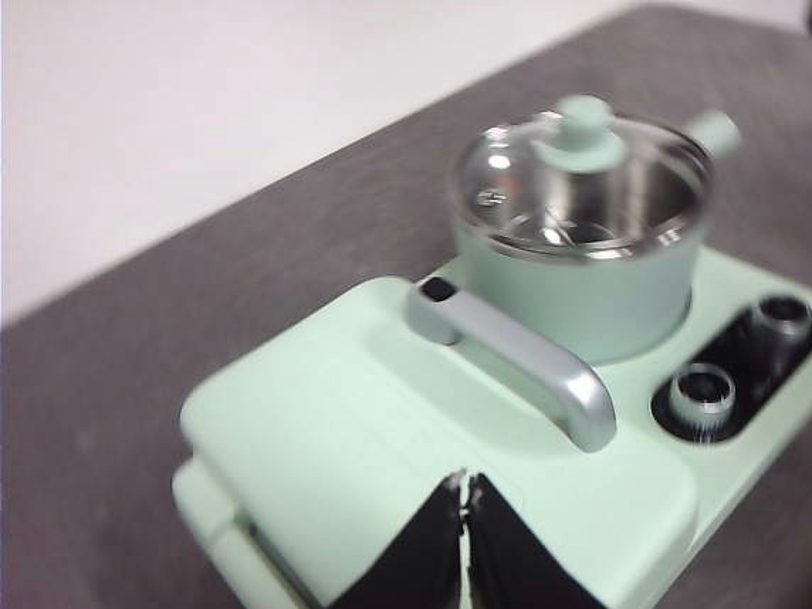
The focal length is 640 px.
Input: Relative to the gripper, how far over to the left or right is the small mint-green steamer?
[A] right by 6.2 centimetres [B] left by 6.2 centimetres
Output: A
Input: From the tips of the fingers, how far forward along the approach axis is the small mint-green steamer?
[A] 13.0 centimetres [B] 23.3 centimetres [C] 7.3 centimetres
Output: B
